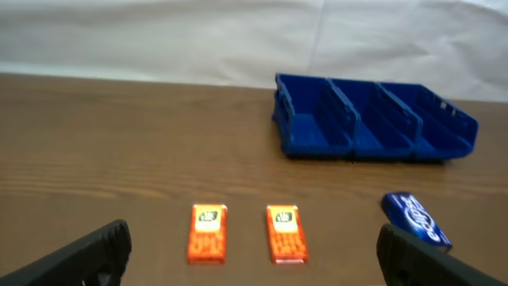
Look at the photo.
Q: what move, relative to the hand itself, reaches the orange box at (288, 245)
A: left: 0.033 m, down: 0.138 m and forward: 0.122 m
B: right: 0.033 m, up: 0.138 m and forward: 0.122 m
C: right: 0.033 m, down: 0.138 m and forward: 0.122 m
D: left: 0.033 m, up: 0.138 m and forward: 0.122 m
A: C
Q: For alignment with the blue tray at (353, 119), would you move the gripper left or right?
A: right
B: left
A: A
Q: How far the fingers are from the blue pack at (408, 214)?
A: 0.594 m
B: 0.279 m
A: B
Q: what is distance of the blue tray at (353, 119) to the camera
A: 0.374 m
B: 0.207 m
A: A
